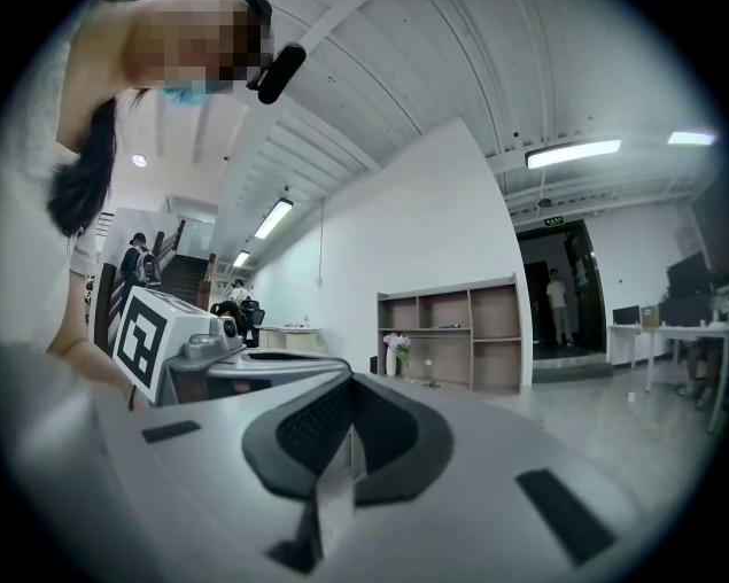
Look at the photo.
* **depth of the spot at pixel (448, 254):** 109 centimetres.
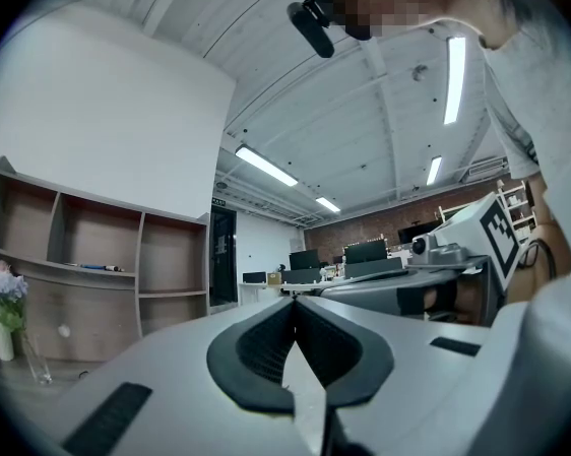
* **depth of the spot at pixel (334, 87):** 135 centimetres.
